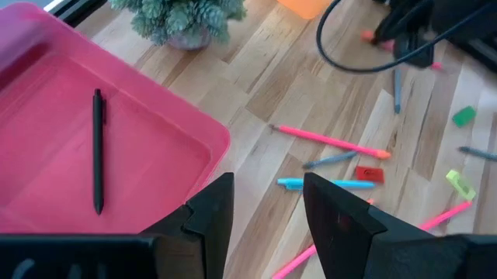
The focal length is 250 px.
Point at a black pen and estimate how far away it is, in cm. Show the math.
Pixel: (99, 101)
Edges: (99, 89), (99, 214)
Span in pixels = 214 − 89 = 125 px
Actual span ≈ 14.6 cm
Distance from the camera = focal length × actual span ÷ span in pixels = 250 × 14.6 ÷ 125 = 29.2 cm
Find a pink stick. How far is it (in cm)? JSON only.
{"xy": [456, 209], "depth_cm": 37.9}
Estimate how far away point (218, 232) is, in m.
0.071
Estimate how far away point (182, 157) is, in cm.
30.8
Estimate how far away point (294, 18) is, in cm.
41.7
